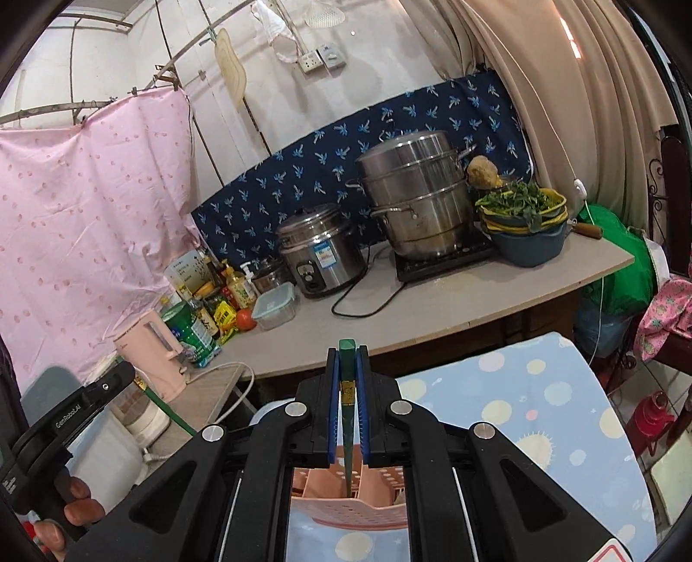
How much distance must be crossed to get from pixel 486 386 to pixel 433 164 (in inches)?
19.55

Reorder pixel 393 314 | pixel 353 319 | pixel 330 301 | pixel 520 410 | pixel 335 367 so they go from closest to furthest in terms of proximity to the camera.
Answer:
pixel 335 367 → pixel 520 410 → pixel 393 314 → pixel 353 319 → pixel 330 301

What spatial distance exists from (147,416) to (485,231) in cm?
103.2

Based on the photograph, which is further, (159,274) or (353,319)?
(159,274)

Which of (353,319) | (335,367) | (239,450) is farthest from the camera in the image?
(353,319)

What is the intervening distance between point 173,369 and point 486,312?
827 mm

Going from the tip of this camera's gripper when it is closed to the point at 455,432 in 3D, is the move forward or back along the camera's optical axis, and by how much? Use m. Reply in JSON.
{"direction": "back", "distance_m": 0.060}

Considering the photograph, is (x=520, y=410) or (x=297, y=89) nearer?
(x=520, y=410)

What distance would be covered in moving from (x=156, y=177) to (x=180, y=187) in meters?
0.15

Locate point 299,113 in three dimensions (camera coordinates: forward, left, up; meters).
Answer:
(0.943, 0.206, 0.747)

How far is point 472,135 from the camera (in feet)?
2.56

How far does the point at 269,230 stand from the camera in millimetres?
1120

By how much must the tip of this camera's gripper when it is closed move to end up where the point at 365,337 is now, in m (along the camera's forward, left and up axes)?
(0.471, -0.039, -0.070)

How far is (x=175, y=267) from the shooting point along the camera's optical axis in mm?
978

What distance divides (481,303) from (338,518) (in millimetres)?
483

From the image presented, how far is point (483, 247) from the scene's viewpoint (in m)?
0.64

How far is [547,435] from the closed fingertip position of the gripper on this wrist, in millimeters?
336

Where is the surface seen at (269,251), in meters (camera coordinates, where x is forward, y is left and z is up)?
(1.180, 0.356, 0.177)

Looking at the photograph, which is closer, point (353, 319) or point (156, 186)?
point (353, 319)

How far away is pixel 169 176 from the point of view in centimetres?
91.5

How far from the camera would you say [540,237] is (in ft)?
1.58

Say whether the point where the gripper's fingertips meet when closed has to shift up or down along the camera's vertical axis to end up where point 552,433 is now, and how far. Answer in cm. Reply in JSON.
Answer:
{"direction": "down", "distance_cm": 15.8}

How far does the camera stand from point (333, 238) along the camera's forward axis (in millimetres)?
805

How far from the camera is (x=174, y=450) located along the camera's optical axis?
1.367 ft

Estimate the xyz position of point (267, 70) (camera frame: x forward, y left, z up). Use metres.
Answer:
(0.846, 0.357, 0.972)

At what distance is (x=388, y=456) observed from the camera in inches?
2.53

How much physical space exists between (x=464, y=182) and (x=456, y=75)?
0.59 m
